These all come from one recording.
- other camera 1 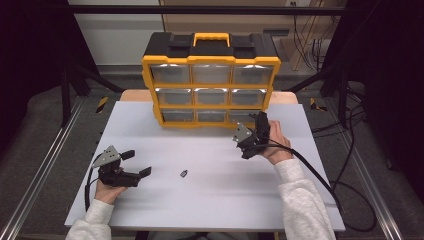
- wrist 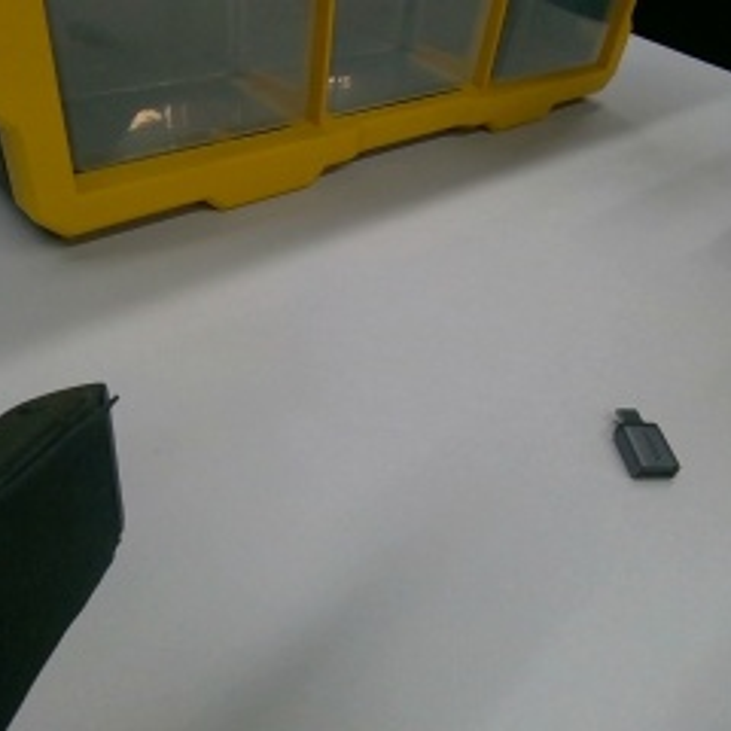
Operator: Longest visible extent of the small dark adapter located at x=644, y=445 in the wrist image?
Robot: 2.5 centimetres.
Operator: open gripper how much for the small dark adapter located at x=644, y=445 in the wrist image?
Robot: 1.6 centimetres.
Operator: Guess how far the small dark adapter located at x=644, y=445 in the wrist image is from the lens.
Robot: 20.9 centimetres.
